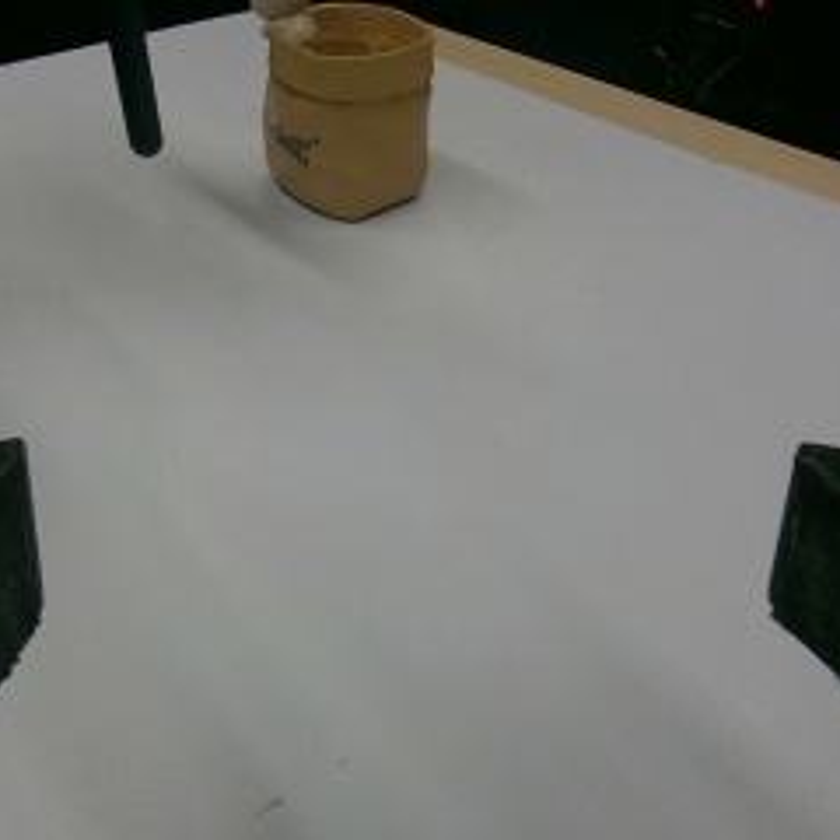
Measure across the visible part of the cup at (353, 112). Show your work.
Physical size ≈ 7.5 cm
Edges: (264, 112), (425, 112)
Size in pixels = 425 − 264 = 161 px
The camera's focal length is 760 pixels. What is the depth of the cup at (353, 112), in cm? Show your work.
Depth = focal length × physical size / size in pixels = 760 × 7.5 / 161 = 35.4 cm
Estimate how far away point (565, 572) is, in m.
0.22
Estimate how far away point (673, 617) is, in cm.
20.4
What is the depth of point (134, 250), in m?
0.35
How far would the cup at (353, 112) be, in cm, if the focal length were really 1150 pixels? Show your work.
Depth = focal length × physical size / size in pixels = 1150 × 7.5 / 161 = 53.6 cm
